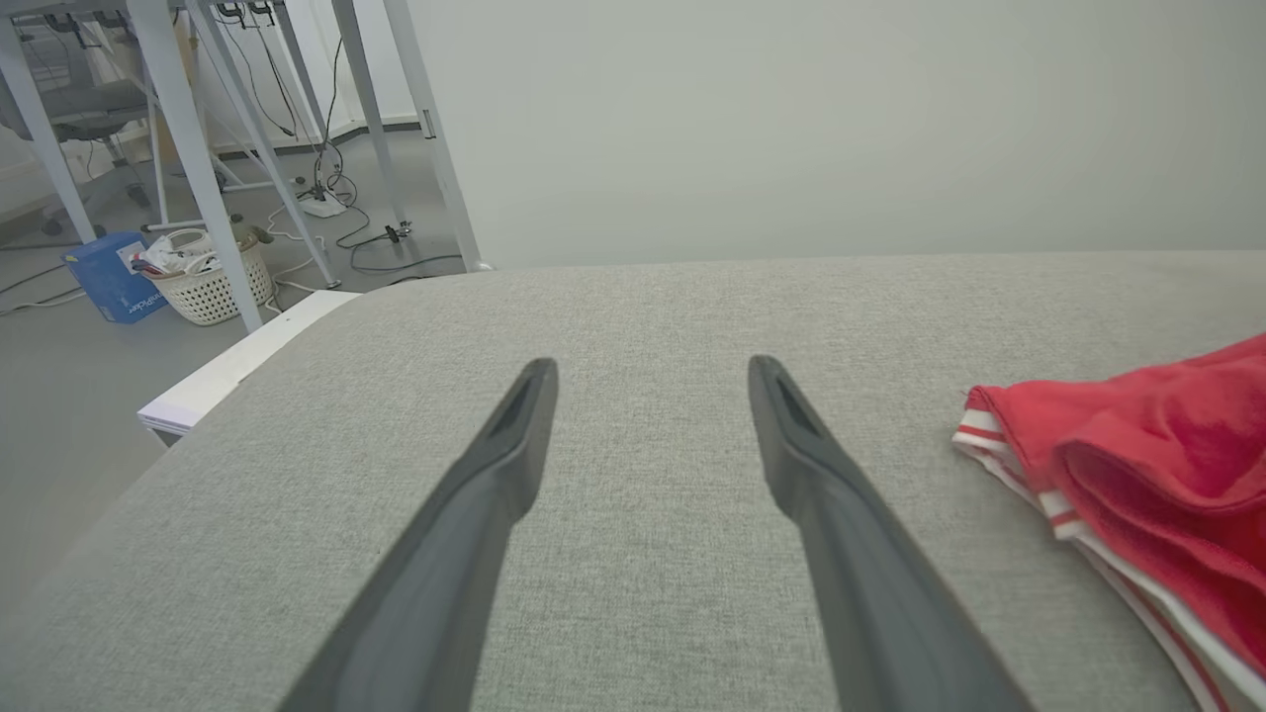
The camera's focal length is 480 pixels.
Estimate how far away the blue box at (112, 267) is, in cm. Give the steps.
Actual size ≈ 23.6 cm
Edge pixels: (99, 238), (136, 322)
Apparent size = √((136 − 99)² + (322 − 238)²) = 92 px
Distance from the camera = focal length × actual size ÷ apparent size = 480 × 23.6 ÷ 92 = 123.1 cm
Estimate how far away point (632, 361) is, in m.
0.292
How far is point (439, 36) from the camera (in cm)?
54.1
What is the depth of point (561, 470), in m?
0.231
